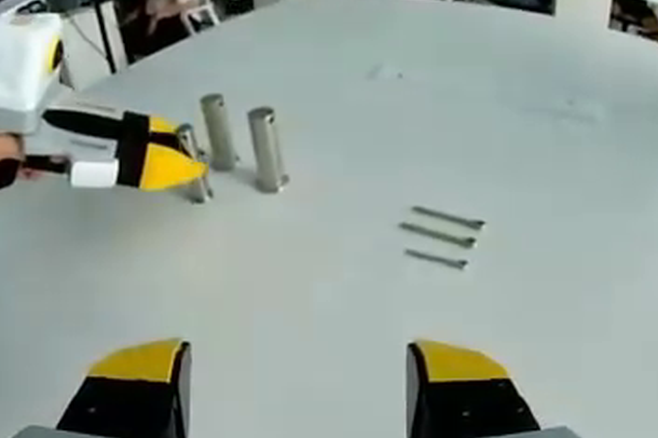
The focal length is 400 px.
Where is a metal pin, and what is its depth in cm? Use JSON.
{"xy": [213, 107], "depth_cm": 31.3}
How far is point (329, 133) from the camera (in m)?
0.375
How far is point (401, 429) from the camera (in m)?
0.145
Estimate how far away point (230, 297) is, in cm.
22.6
